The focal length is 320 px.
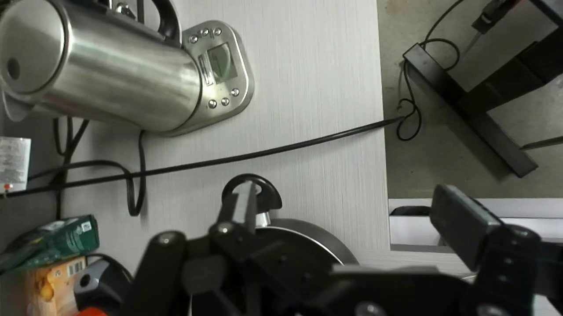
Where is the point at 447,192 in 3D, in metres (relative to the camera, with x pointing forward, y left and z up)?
(0.148, -0.075, -0.015)

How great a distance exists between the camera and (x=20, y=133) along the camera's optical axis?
66.4 cm

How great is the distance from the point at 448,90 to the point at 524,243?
1364mm

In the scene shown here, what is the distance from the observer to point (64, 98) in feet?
1.220

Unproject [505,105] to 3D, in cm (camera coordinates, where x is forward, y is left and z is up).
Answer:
(126.9, -87.4, 21.4)

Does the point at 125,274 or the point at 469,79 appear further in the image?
the point at 469,79

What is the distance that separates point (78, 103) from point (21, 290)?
17.65 inches

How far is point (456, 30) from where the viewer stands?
4.392ft

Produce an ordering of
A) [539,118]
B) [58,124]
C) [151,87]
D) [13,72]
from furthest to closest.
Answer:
1. [539,118]
2. [58,124]
3. [151,87]
4. [13,72]

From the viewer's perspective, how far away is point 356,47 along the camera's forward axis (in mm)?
499

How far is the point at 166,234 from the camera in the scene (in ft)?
0.352

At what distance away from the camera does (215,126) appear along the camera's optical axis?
57.1cm

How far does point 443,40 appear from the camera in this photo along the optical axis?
1350 mm

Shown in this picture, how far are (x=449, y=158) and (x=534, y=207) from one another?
357 millimetres

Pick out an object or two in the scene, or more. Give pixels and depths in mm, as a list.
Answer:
- pot [325,237]: 410 mm

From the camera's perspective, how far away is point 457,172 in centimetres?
136.9

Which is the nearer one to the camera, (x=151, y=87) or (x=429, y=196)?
(x=151, y=87)

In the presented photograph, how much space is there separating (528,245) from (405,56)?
4.559 feet
